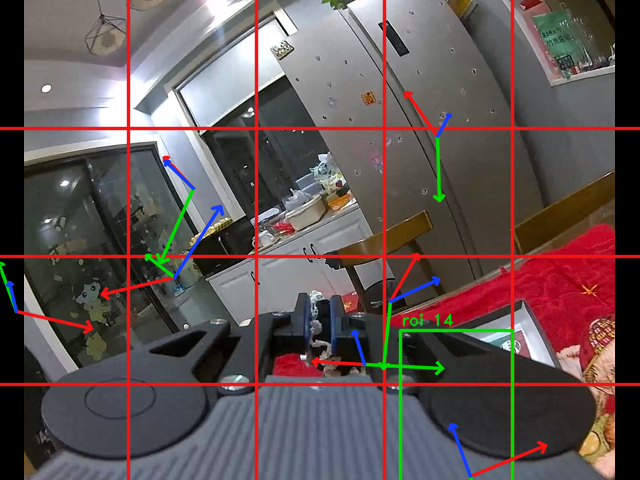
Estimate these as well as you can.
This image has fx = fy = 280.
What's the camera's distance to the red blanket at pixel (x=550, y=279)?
340 millimeters
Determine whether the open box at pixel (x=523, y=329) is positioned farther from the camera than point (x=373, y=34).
no
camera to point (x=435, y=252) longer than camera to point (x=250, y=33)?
no
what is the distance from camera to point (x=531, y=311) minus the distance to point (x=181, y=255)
-1894 millimeters
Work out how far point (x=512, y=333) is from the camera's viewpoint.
307 millimeters
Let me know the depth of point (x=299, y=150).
2147 millimeters
